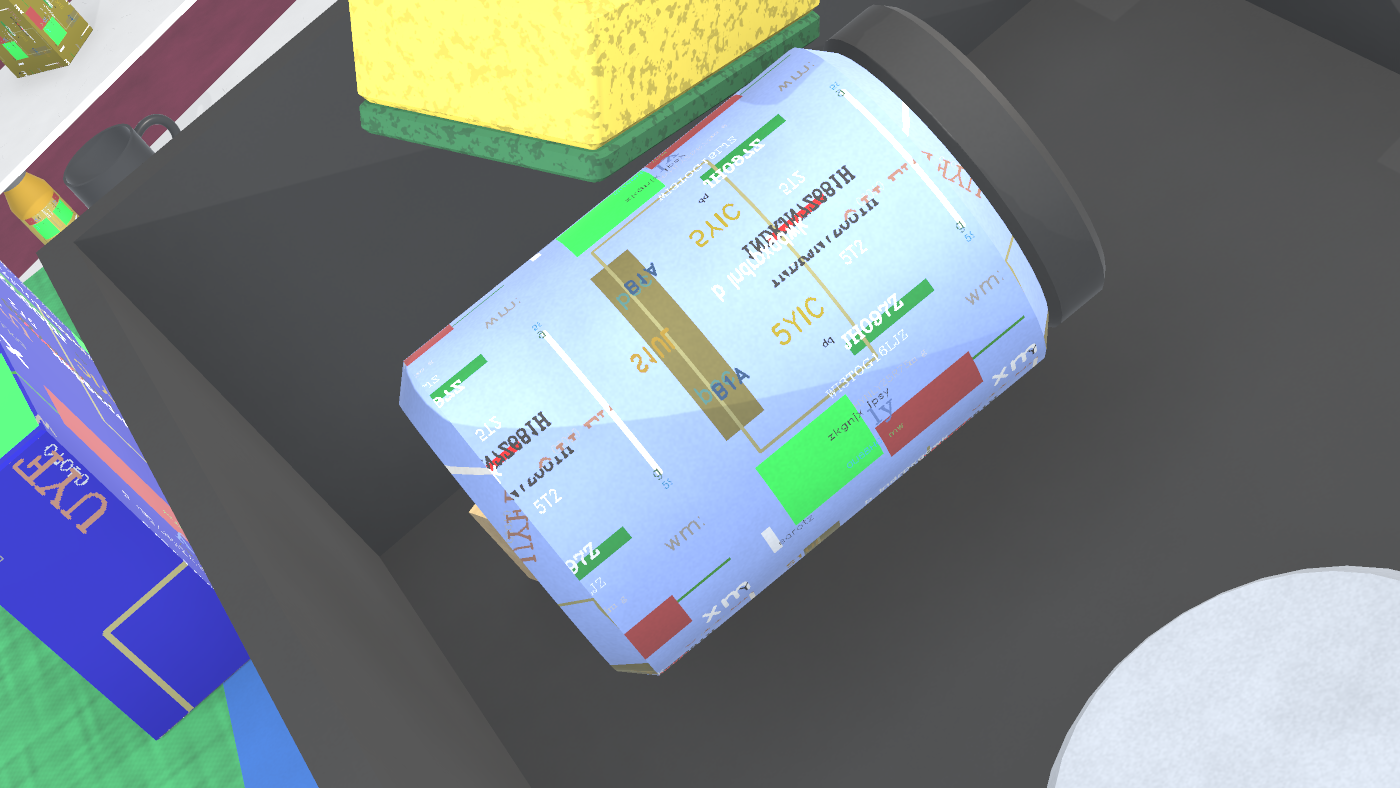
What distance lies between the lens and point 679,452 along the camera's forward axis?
448mm

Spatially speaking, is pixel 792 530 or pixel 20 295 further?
pixel 20 295

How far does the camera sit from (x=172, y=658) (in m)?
0.600

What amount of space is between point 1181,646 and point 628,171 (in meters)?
0.228

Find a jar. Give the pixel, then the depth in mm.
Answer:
[757,334], 449 mm

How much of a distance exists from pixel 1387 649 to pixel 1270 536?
0.076 metres

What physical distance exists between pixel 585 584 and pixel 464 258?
0.500 feet

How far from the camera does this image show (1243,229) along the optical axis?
52.1cm

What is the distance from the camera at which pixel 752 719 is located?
50.0 centimetres

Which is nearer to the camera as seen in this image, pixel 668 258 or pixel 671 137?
pixel 668 258

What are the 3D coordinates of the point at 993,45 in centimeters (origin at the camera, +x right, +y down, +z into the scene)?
(7.4, -8.8, 61.4)

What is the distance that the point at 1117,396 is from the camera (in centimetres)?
50.7

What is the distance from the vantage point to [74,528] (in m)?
0.574

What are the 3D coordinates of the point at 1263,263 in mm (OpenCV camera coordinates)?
(118, -27, 511)

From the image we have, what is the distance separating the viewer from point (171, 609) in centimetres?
59.5

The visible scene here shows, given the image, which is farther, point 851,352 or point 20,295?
point 20,295

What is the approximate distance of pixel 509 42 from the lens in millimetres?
441

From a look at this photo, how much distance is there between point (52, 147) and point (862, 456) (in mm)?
2714
